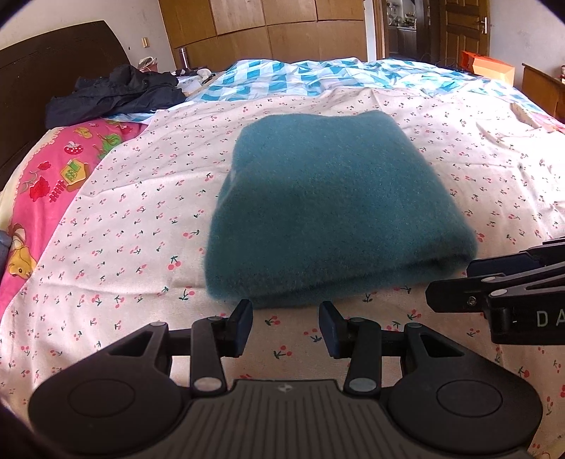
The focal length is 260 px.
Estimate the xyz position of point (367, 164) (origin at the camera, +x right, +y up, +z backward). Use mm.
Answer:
(76, 73, -224)

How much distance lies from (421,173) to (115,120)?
772 mm

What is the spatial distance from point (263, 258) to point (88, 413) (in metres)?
0.15

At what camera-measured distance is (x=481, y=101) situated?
0.49 meters

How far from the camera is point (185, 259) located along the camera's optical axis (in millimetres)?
246

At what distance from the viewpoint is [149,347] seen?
0.07 metres

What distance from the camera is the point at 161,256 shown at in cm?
25.3

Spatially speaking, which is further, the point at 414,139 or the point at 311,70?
the point at 311,70

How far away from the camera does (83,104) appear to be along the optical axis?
0.47 meters

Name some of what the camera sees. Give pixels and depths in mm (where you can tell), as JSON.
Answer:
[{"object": "dark jacket", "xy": [113, 91], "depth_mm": 514}, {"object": "teal fleece garment", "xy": [328, 208], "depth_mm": 198}, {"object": "blue-and-white checked quilt", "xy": [317, 78]}, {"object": "pink cartoon-print cover", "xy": [39, 183]}]

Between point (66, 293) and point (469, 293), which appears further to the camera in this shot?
point (66, 293)

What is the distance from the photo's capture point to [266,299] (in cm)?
19.3

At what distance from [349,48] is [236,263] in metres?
2.37

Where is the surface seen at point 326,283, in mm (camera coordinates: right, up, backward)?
(29, -27, -185)

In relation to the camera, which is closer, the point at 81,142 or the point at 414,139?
the point at 414,139

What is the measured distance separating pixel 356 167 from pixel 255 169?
0.09 meters

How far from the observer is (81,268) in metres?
0.27

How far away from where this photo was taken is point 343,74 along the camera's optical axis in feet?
2.23
